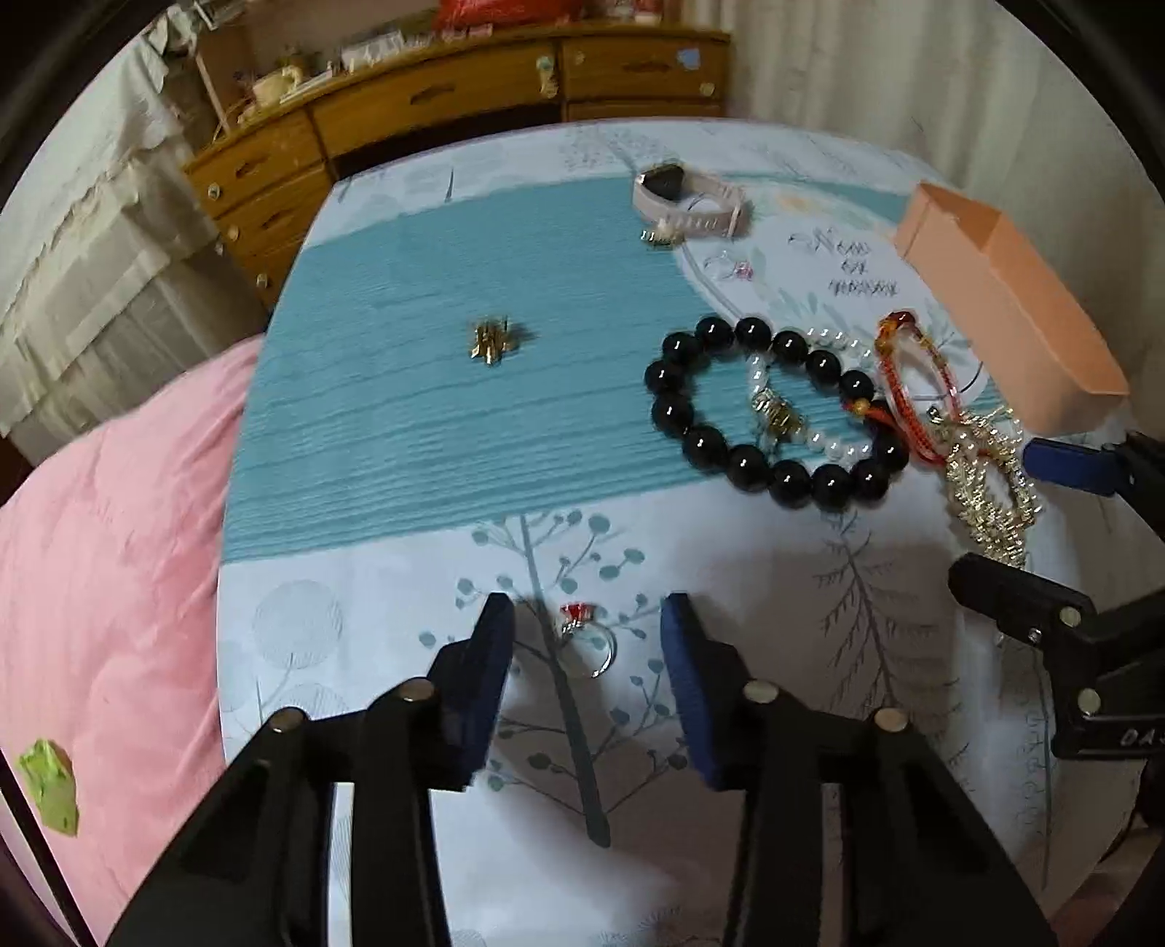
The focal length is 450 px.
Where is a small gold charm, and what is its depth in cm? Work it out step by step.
Pixel: (495, 340)
Endpoints: (469, 351), (510, 332)
Span in pixels = √((510 - 469)² + (351 - 332)²) = 45 px
Physical span ≈ 1.9 cm
Distance = focal length × physical span / span in pixels = 450 × 1.9 / 45 = 19.0 cm
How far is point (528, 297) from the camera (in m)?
0.19
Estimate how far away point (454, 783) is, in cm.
6.6
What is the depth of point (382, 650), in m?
0.13
